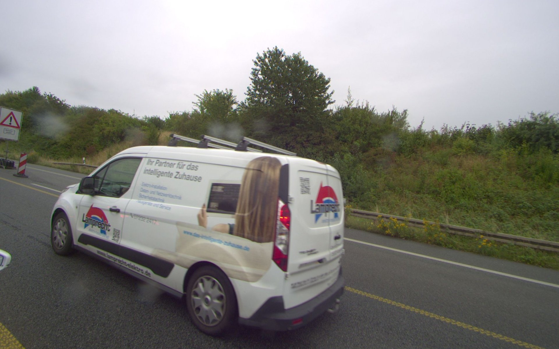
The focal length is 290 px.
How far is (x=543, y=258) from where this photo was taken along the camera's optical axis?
8875mm

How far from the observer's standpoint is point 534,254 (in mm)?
9112

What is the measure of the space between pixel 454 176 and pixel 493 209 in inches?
124

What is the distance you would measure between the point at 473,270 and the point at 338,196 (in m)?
6.28

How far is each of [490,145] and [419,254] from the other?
13.8m

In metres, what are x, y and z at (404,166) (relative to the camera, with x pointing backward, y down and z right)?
(-18.84, -0.98, 8.11)

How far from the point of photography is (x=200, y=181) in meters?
2.97

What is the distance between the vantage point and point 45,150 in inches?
1478

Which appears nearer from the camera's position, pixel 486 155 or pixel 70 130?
pixel 486 155

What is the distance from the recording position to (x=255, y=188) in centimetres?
261

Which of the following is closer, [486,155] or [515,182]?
[515,182]

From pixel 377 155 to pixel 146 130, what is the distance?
3289cm

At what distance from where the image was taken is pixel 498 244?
1003 cm

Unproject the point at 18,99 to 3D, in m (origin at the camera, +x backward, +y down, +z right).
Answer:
(-55.78, -15.58, -50.97)

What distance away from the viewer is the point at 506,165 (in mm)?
16203

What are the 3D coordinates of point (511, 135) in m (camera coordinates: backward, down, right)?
(-17.95, -2.81, 14.39)

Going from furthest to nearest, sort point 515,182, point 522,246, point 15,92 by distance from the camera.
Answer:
point 15,92 → point 515,182 → point 522,246

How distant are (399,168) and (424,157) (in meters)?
2.19

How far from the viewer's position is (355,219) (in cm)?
338

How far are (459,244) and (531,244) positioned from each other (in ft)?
6.74

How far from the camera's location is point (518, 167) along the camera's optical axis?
16325 mm

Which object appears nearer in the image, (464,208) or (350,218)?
(350,218)

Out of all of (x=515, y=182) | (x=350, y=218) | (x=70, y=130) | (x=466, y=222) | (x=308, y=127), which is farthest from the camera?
(x=70, y=130)
